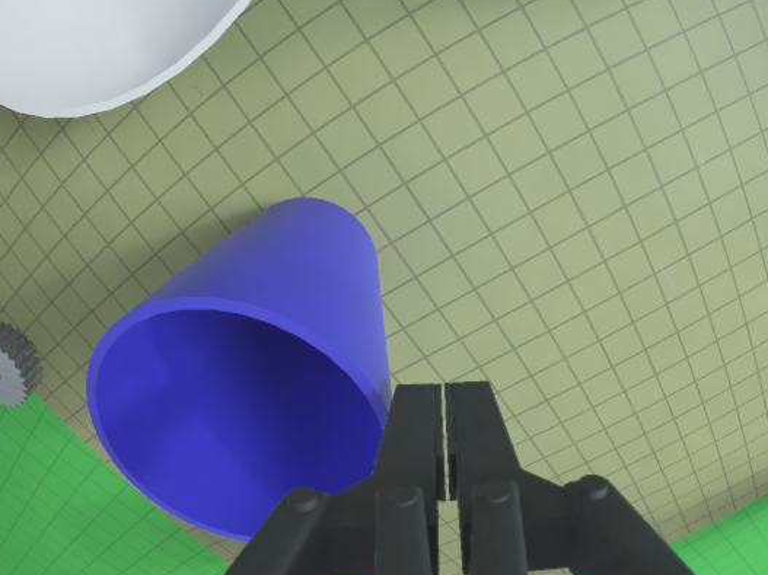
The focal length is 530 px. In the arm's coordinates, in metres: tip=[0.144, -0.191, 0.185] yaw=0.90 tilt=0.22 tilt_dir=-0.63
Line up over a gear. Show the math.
Gear: pixel (5, 364)
Spot straight below the gripper: (434, 233)
Error right in the picture: about -0.235 m
Error up in the picture: about -0.048 m
Picture right, in the arm's axes = (cos(yaw), sin(yaw)) = (cos(0.90), sin(0.90)) = (0.622, 0.783)
Picture up, in the arm's axes = (-sin(yaw), cos(yaw)) = (-0.783, 0.622)
Move = error right * picture right + error up * picture up = -0.235 * (0.622, 0.783) + (-0.048) * (-0.783, 0.622) = (-0.109, -0.214) m
Goal = tip + move = (0.144, -0.191) + (-0.109, -0.214) = (0.035, -0.405) m
Distance to move = sqrt((-0.109)^2 + (-0.214)^2) = 0.240 m
Lined up before moving (within 0.02 m)? 0.240 >= 0.02, so no
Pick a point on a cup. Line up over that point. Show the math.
Cup: pixel (247, 380)
Spot straight below the gripper: (434, 233)
Error right in the picture: about -0.073 m
Error up in the picture: about -0.036 m
Picture right, in the arm's axes = (cos(yaw), sin(yaw)) = (cos(0.90), sin(0.90)) = (0.622, 0.783)
Picture up, in the arm's axes = (-sin(yaw), cos(yaw)) = (-0.783, 0.622)
Move = error right * picture right + error up * picture up = -0.073 * (0.622, 0.783) + (-0.036) * (-0.783, 0.622) = (-0.017, -0.080) m
Goal = tip + move = (0.144, -0.191) + (-0.017, -0.080) = (0.127, -0.271) m
Distance to move = sqrt((-0.017)^2 + (-0.080)^2) = 0.082 m
Lined up before moving (within 0.02 m)? 0.082 >= 0.02, so no
